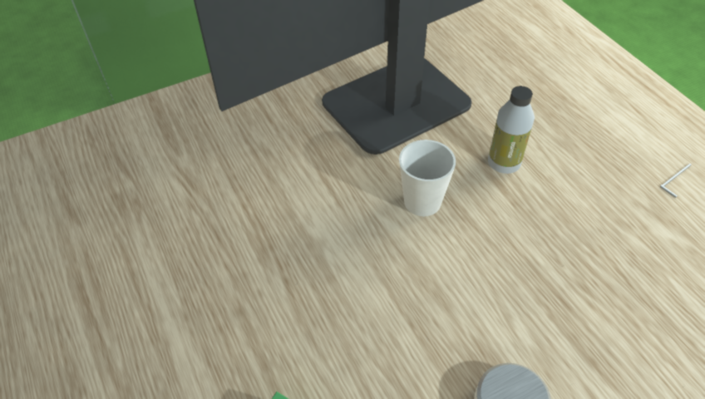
Query: The surface at [537, 380]: less than 180cm from camera? (yes/no)
Result: yes
Query: depth of the bottle located at [512, 131]
Round it.
Result: 92cm
Query: So how far away from us is the surface at [59, 2] in this picture? Round it.
Result: 245cm
